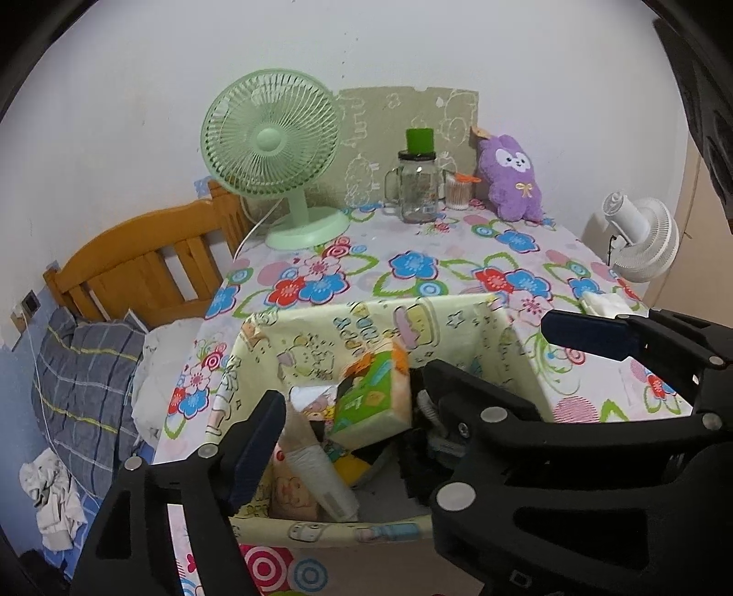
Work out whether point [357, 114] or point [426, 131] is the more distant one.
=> point [357, 114]
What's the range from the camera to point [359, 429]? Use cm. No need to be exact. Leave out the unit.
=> 17
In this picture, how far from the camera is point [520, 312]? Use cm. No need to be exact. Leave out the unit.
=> 32
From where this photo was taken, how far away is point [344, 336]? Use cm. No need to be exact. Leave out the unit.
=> 21
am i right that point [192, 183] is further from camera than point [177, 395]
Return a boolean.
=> True
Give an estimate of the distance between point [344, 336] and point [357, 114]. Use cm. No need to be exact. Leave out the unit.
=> 53
